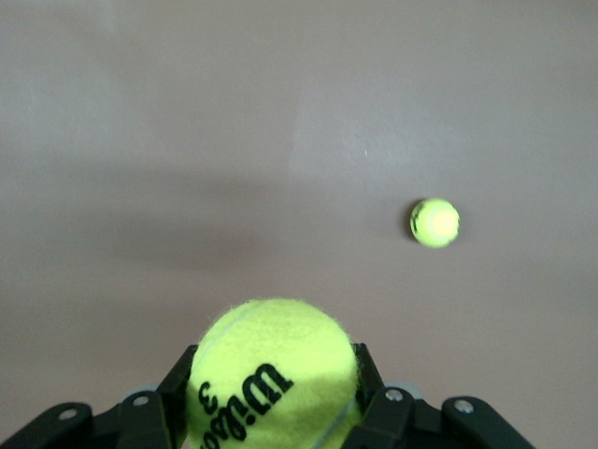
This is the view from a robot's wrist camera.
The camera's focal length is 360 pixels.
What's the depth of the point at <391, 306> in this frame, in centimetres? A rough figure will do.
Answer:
Approximately 58 cm.
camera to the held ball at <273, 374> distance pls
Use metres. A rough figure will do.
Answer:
Roughly 0.11 m from the viewpoint.
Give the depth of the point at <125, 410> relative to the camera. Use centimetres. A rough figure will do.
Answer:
About 11 cm from the camera.
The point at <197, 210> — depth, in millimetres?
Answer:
That's 558 mm.
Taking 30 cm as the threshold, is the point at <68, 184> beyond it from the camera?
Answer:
yes
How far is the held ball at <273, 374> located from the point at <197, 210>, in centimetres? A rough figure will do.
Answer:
Somewhere around 48 cm.
